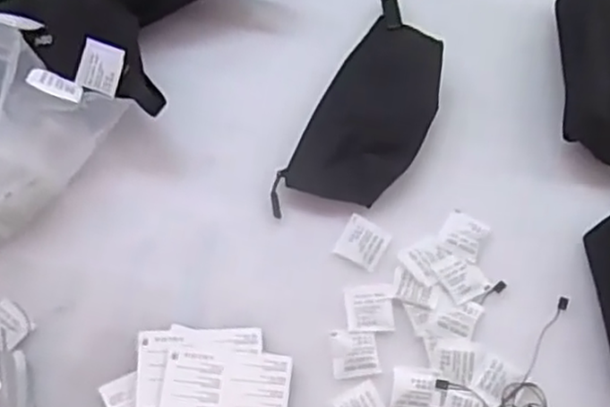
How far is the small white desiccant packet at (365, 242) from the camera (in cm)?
61.3
